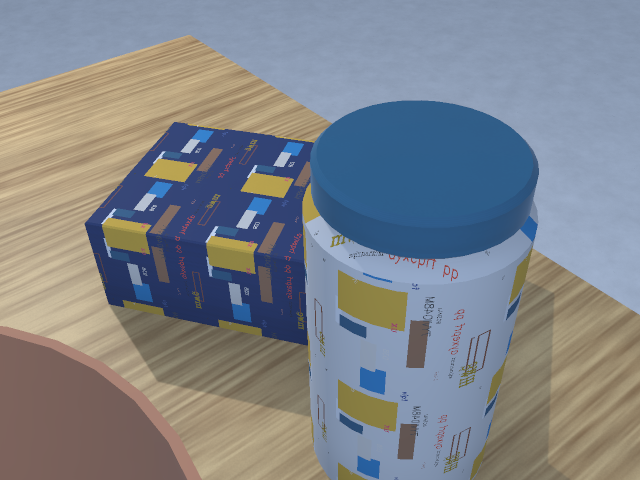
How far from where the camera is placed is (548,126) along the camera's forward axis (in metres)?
1.909

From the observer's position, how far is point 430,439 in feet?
0.790

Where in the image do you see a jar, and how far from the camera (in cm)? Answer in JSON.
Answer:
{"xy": [413, 285], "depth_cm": 19.3}

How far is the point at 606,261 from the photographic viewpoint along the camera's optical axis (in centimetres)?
147.4

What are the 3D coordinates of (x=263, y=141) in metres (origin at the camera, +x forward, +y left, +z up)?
(0.389, 0.032, 0.056)

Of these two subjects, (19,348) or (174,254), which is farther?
(174,254)

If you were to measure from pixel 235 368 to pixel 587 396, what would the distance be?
167 mm

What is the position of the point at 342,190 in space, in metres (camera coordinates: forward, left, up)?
(0.194, -0.006, 0.014)

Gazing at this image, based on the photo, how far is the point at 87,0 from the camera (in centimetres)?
271.1

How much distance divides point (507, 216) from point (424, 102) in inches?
2.40

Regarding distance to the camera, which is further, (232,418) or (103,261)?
(103,261)

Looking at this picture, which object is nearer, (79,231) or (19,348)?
(19,348)

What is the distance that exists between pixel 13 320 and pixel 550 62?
2.152 meters

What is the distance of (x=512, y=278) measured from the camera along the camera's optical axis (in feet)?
0.672

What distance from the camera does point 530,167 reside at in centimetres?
20.1

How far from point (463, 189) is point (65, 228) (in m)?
0.303

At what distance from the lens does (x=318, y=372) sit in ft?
0.815

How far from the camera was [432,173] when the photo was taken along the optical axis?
19.9 cm
